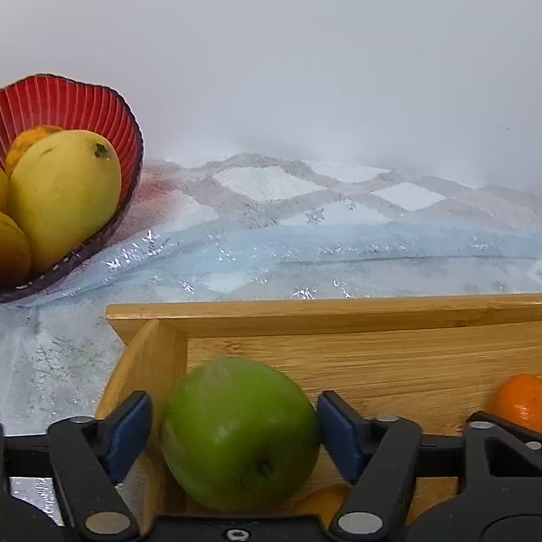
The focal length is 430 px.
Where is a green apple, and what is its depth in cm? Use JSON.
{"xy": [239, 433], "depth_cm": 12.2}
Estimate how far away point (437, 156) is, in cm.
49.8
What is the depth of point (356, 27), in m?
0.401
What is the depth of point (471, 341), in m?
0.230
